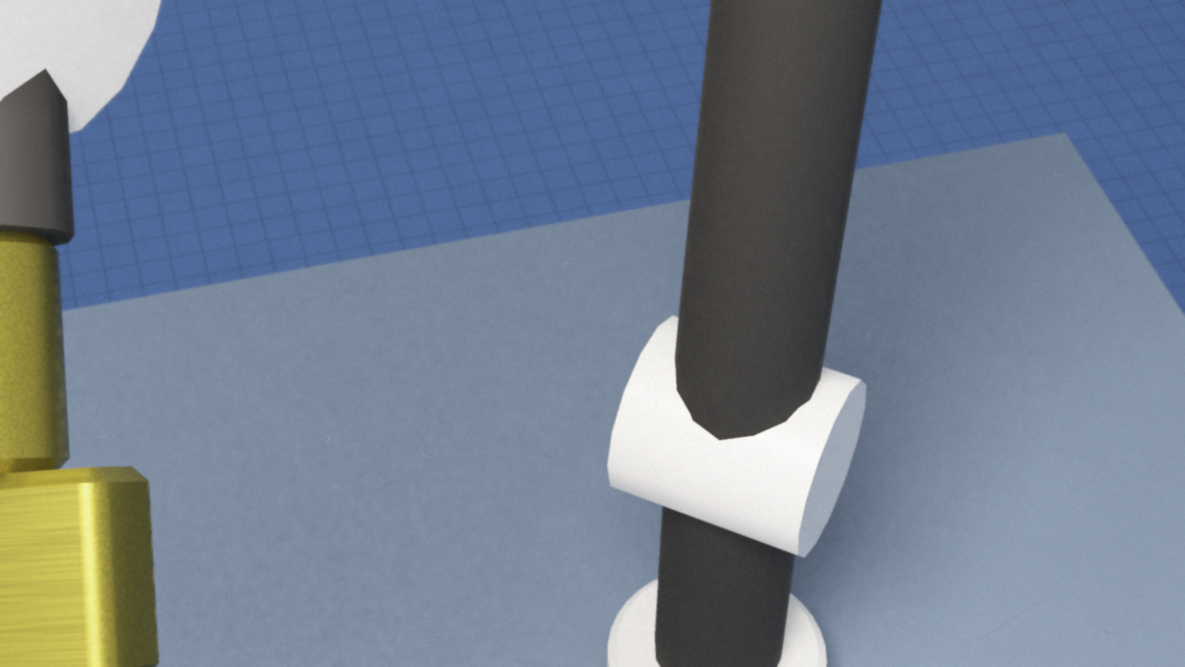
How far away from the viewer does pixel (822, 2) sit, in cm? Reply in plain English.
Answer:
Pixel (822, 2) appears at a camera distance of 71.5 cm.
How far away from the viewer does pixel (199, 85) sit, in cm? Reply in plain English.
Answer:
Pixel (199, 85) appears at a camera distance of 252.9 cm.
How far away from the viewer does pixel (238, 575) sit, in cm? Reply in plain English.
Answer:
Pixel (238, 575) appears at a camera distance of 105.2 cm.
